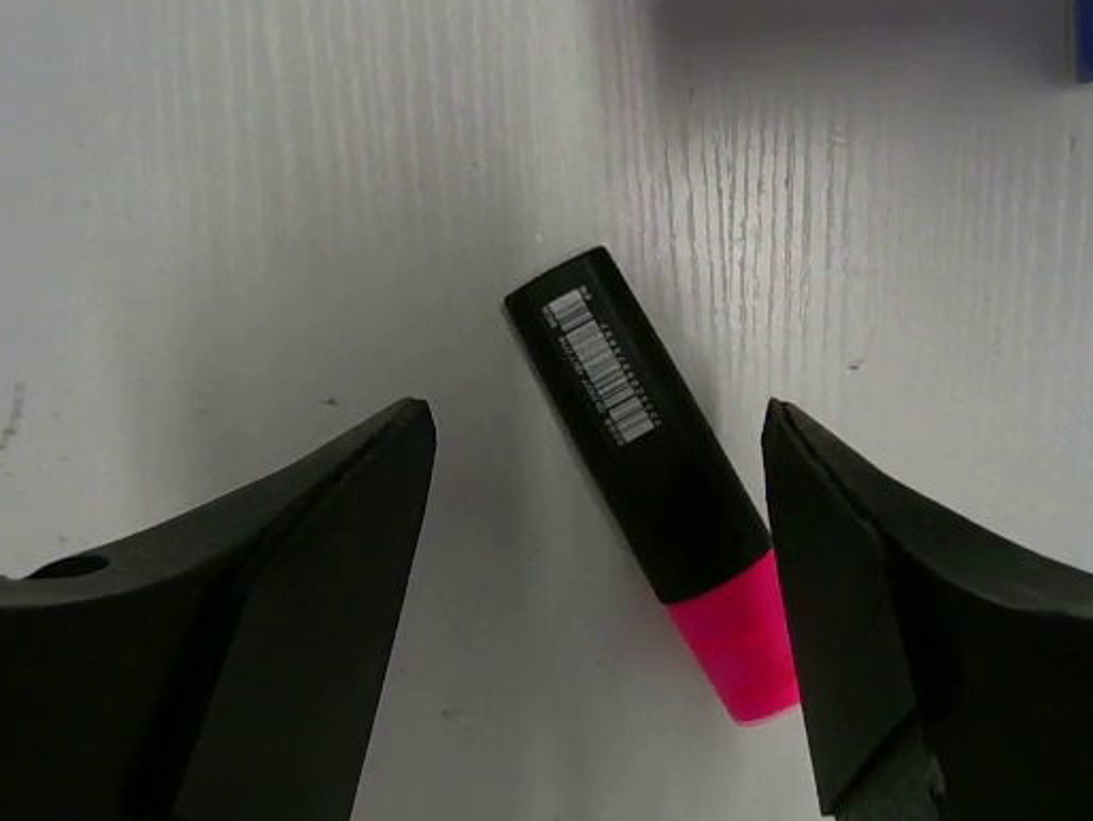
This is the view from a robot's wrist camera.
Give me the width of the pink-capped highlighter, please. No need to be exact.
Answer: 26 millimetres
How far is the pink cap from where the picture was taken?
(A) 379 millimetres
(B) 1834 millimetres
(C) 834 millimetres
(D) 172 millimetres
Answer: D
Need to know how long the pink-capped highlighter is before moving on.
(A) 177 millimetres
(B) 37 millimetres
(C) 105 millimetres
(D) 62 millimetres
Answer: C
